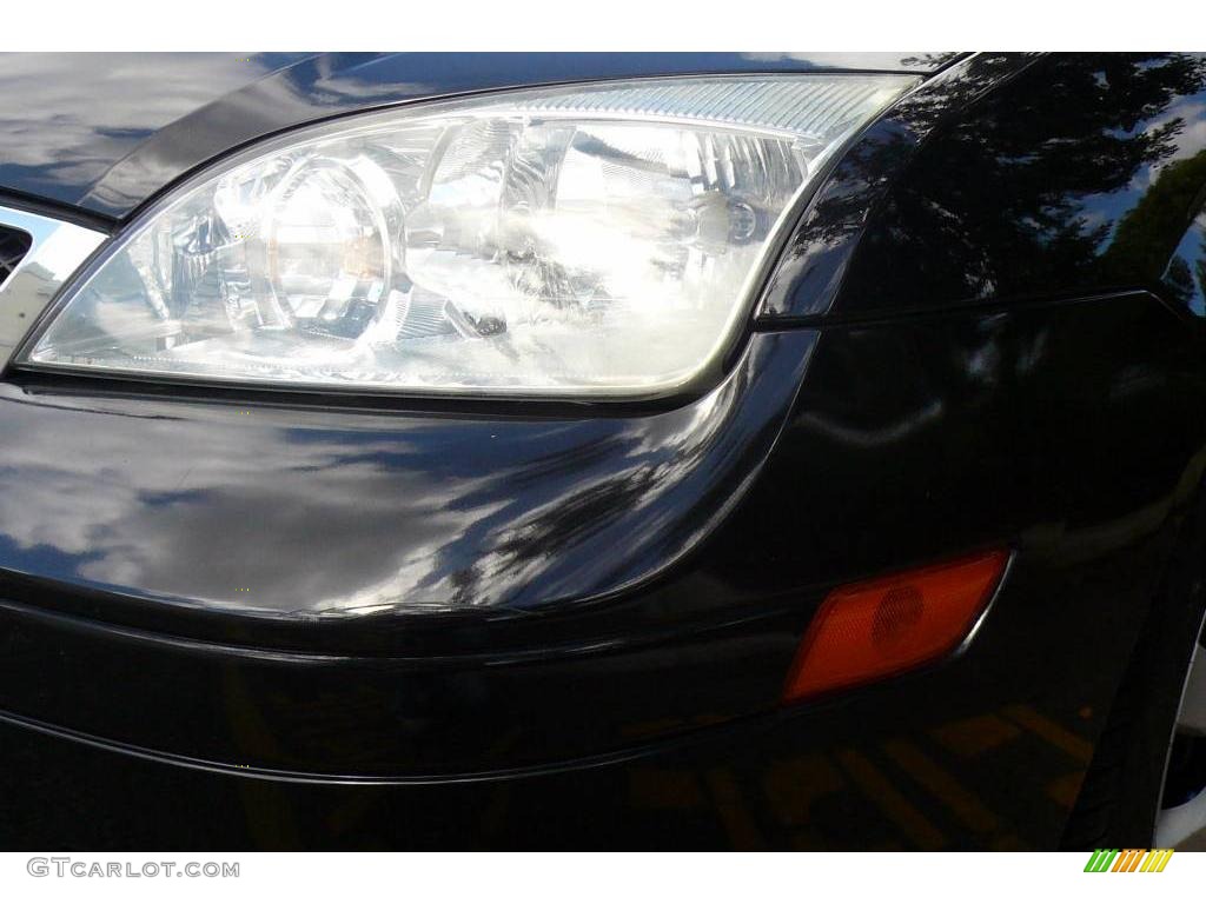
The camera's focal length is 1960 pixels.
Say the depth of the clear headlight cover.
104.8 cm
In this picture, how far from the camera is the amber side marker light?
101.6 cm
How far does the camera sit from point [445, 386]?
101.6 cm
Which one is deeper in the image, point [830, 383] or point [1153, 191]?
Point [1153, 191]
How far from the camera would you say point [930, 676] is?
103.4 cm
Taking depth into account, what's the distance between point [1153, 191] and the amber side marker light located at [892, 624]?
31.9 cm
